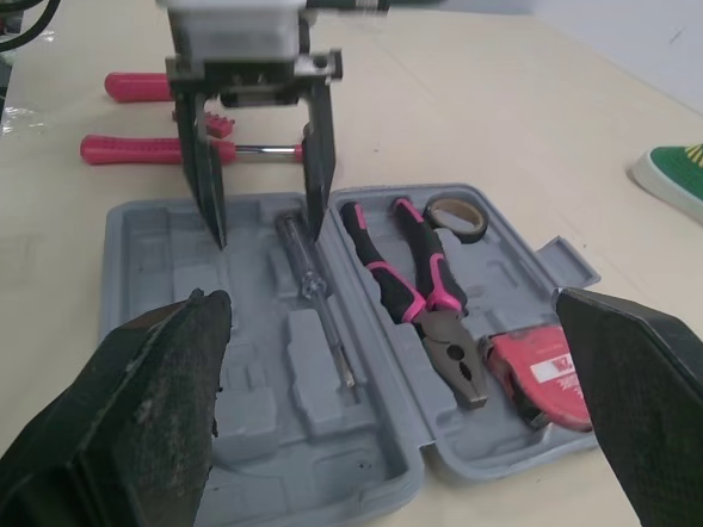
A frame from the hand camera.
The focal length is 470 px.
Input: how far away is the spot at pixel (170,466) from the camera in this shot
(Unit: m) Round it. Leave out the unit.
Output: 0.07
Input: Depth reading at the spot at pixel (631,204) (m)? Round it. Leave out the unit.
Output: 0.39
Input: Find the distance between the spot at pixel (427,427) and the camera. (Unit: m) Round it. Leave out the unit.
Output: 0.19
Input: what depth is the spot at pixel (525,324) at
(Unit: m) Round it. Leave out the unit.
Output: 0.25
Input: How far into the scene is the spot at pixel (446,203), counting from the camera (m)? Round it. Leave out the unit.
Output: 0.33
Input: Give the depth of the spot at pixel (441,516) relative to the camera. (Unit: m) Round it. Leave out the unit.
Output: 0.18
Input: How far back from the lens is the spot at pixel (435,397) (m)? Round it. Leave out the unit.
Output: 0.21
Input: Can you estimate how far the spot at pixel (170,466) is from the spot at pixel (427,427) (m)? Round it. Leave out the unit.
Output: 0.15
